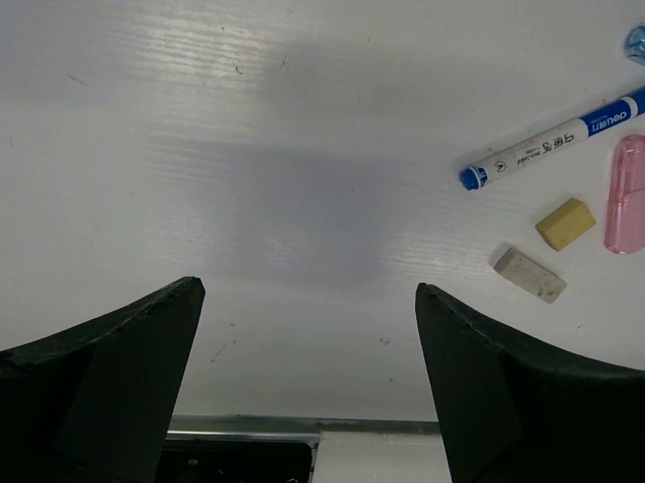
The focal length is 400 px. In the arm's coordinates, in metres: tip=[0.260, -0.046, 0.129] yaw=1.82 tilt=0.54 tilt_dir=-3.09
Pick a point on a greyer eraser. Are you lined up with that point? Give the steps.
Greyer eraser: at (529, 275)
Going straight down, the gripper lands at: (293, 207)
Error right in the picture ≈ 0.171 m
Error up in the picture ≈ -0.052 m
Picture right, in the arm's axes = (cos(yaw), sin(yaw)) = (cos(1.82), sin(1.82)) = (-0.247, 0.969)
Picture up, in the arm's axes = (-sin(yaw), cos(yaw)) = (-0.969, -0.247)
Move = error right × picture right + error up × picture up = 0.171 × (-0.247, 0.969) + (-0.052) × (-0.969, -0.247) = (0.008, 0.179) m
New position = tip + move = (0.260, -0.046) + (0.008, 0.179) = (0.268, 0.133) m
Length of the move = √(0.008² + 0.179²) = 0.179 m
Lined up (within 0.02 m)? 0.179 ≥ 0.02, so no
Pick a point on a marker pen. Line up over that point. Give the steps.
Marker pen: at (554, 146)
Going straight down, the gripper lands at: (293, 207)
Error right in the picture ≈ 0.164 m
Error up in the picture ≈ 0.041 m
Picture right, in the arm's axes = (cos(yaw), sin(yaw)) = (cos(1.82), sin(1.82)) = (-0.247, 0.969)
Picture up, in the arm's axes = (-sin(yaw), cos(yaw)) = (-0.969, -0.247)
Move = error right × picture right + error up × picture up = 0.164 × (-0.247, 0.969) + 0.041 × (-0.969, -0.247) = (-0.080, 0.149) m
New position = tip + move = (0.260, -0.046) + (-0.080, 0.149) = (0.180, 0.103) m
Length of the move = √((-0.080)² + 0.149²) = 0.169 m
Lined up already (within 0.02 m)? 0.169 ≥ 0.02, so no
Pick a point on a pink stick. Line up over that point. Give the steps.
Pink stick: at (625, 191)
Going straight down, the gripper lands at: (293, 207)
Error right in the picture ≈ 0.228 m
Error up in the picture ≈ 0.010 m
Picture right, in the arm's axes = (cos(yaw), sin(yaw)) = (cos(1.82), sin(1.82)) = (-0.247, 0.969)
Picture up, in the arm's axes = (-sin(yaw), cos(yaw)) = (-0.969, -0.247)
Move = error right × picture right + error up × picture up = 0.228 × (-0.247, 0.969) + 0.010 × (-0.969, -0.247) = (-0.066, 0.218) m
New position = tip + move = (0.260, -0.046) + (-0.066, 0.218) = (0.194, 0.172) m
Length of the move = √((-0.066)² + 0.218²) = 0.228 m
Lined up already (within 0.02 m)? 0.228 ≥ 0.02, so no
